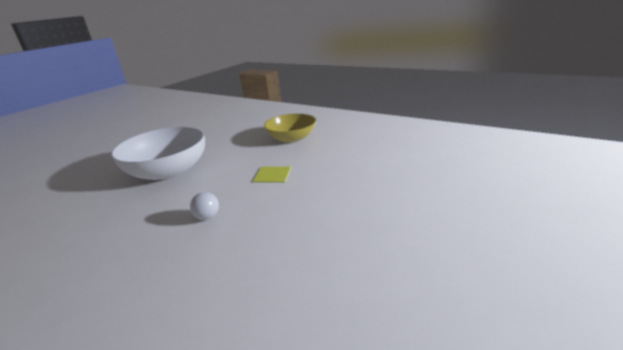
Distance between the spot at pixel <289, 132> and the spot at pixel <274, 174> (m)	0.12
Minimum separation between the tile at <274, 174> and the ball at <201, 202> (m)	0.09
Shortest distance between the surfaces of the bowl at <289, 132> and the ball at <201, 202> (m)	0.23
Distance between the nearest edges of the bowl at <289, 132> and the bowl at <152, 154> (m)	0.12
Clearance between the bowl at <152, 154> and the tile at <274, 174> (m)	0.11
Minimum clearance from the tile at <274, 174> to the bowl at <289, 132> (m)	0.09
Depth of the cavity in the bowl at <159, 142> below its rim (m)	0.06
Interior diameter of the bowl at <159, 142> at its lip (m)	0.16
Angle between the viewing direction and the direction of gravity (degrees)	62
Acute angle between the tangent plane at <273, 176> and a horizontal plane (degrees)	1
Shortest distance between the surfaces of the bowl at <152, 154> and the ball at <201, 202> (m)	0.11
